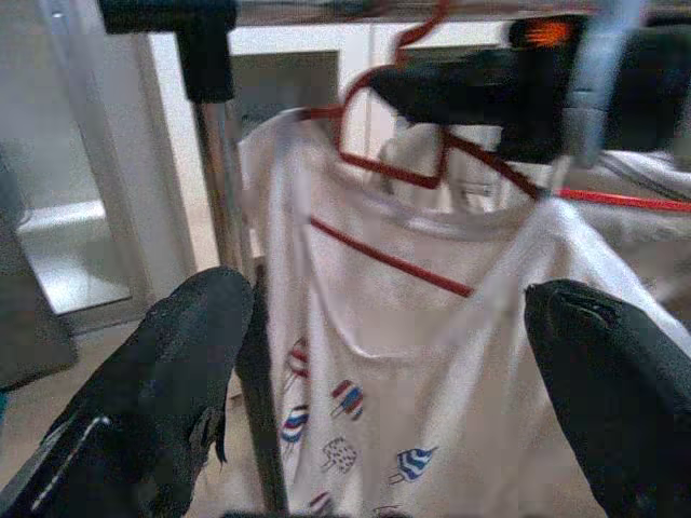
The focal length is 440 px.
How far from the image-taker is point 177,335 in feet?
0.227

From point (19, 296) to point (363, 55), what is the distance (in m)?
0.791

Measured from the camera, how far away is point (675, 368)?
6.5cm

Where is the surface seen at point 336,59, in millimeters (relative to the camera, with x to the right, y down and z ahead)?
(-20, -347, 755)

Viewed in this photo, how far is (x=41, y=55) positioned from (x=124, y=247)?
41.0 centimetres

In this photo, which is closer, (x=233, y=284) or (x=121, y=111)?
(x=233, y=284)

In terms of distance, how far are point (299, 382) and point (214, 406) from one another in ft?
1.241

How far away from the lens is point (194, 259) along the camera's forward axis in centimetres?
82.9

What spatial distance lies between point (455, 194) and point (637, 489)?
293 mm

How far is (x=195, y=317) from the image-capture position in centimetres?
7.5

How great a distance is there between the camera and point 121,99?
32.15 inches

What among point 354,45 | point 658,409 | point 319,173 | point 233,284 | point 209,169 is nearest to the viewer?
point 658,409

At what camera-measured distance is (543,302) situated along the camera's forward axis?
94 millimetres

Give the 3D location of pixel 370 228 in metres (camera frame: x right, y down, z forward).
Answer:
(0.019, -0.027, 0.365)

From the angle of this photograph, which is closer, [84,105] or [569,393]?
[569,393]

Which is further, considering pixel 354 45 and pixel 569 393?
pixel 354 45

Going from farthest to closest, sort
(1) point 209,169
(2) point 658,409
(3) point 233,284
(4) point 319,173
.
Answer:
(4) point 319,173
(1) point 209,169
(3) point 233,284
(2) point 658,409

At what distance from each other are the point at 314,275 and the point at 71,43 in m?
0.787

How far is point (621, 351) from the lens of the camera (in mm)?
71

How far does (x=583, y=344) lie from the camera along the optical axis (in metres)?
0.080

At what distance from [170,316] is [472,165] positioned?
298mm

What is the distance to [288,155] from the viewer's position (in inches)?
14.13

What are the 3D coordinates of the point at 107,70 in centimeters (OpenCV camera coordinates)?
(-44.4, -35.2, 80.7)
